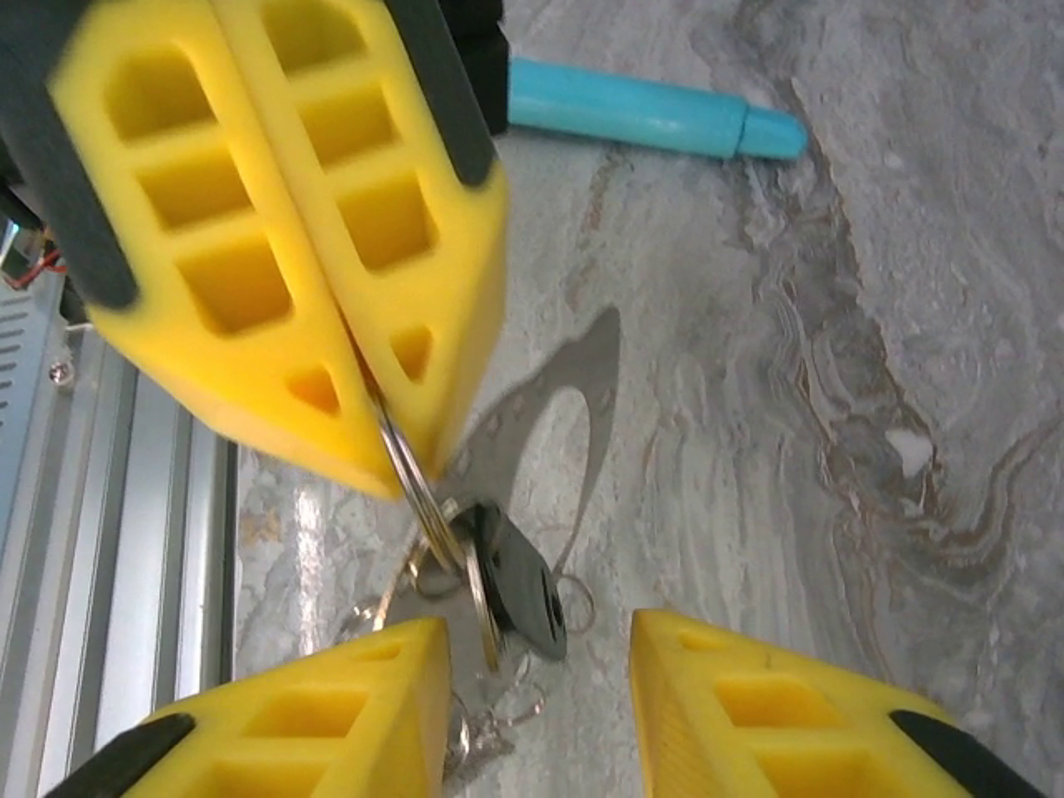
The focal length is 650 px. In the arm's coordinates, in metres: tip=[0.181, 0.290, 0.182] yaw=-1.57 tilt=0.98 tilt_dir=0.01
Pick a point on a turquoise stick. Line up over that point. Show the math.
Turquoise stick: pixel (649, 113)
Going straight down, the gripper lands at: (551, 731)
Error right in the image ≈ 0.061 m
Error up in the image ≈ 0.293 m
Image right, in the arm's axes = (cos(yaw), sin(yaw)) = (cos(-1.57), sin(-1.57)) = (0.001, -1.000)
Image up, in the arm's axes = (-sin(yaw), cos(yaw)) = (1.000, 0.001)
Move = error right * image right + error up * image up = 0.061 * (0.001, -1.000) + 0.293 * (1.000, 0.001) = (0.293, -0.061) m
Goal = tip + move = (0.181, 0.290) + (0.293, -0.061) = (0.474, 0.229) m
Distance to move = sqrt(0.293^2 + (-0.061)^2) = 0.299 m
Lined up already (within 0.02 m)? 0.299 >= 0.02, so no
